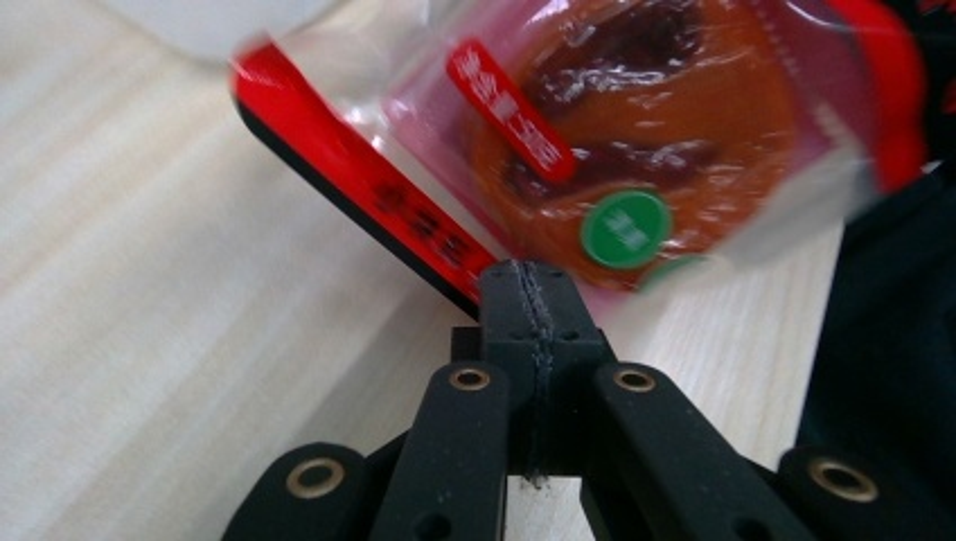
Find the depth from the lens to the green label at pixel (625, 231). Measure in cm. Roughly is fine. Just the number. 11
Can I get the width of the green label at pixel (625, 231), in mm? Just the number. 17
